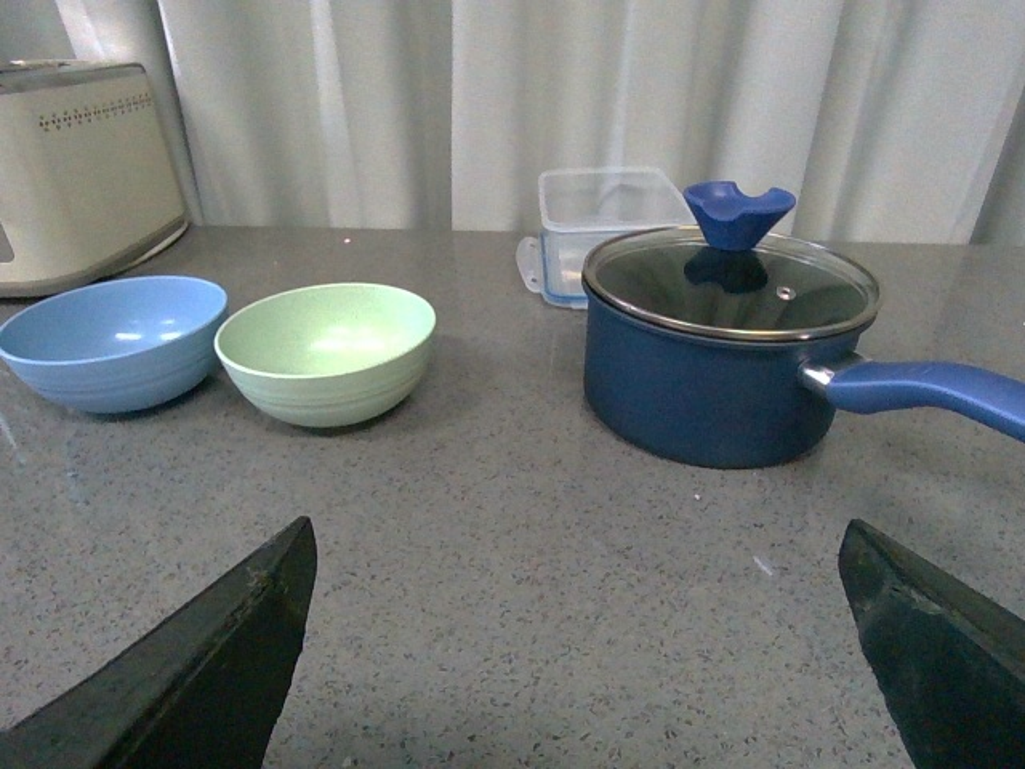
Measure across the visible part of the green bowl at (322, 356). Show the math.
Actual size ≈ 12.3 cm
Opposite edges: (218, 355), (430, 355)
Size in the image = 430 - 218 = 212 px
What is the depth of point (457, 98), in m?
0.673
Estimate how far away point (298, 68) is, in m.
0.676
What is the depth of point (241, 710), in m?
0.078
